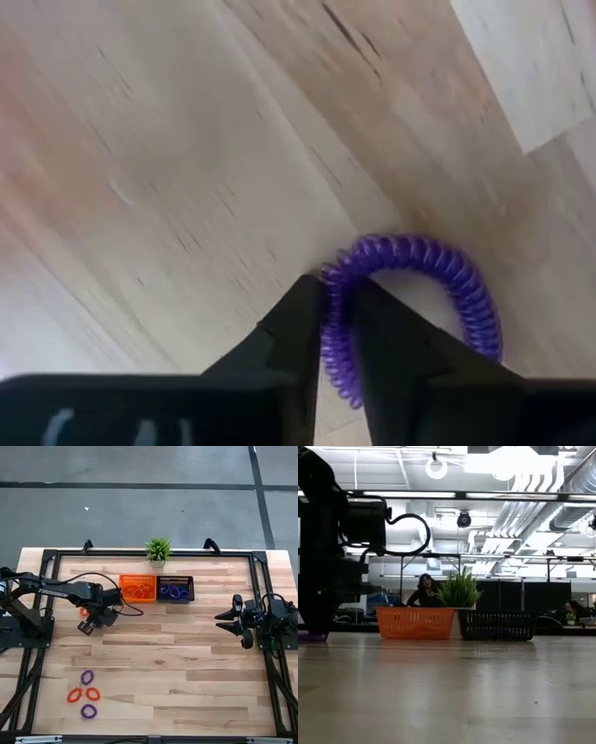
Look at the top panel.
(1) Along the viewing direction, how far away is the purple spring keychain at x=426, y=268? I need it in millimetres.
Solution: 95 mm
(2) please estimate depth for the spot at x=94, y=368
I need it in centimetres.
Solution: 11.1 cm
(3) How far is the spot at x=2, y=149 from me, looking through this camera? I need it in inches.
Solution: 3.7 in
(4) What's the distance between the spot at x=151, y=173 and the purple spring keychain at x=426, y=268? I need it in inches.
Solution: 2.7 in
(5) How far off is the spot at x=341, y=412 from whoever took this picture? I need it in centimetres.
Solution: 11.2 cm
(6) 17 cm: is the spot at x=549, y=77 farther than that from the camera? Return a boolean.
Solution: false
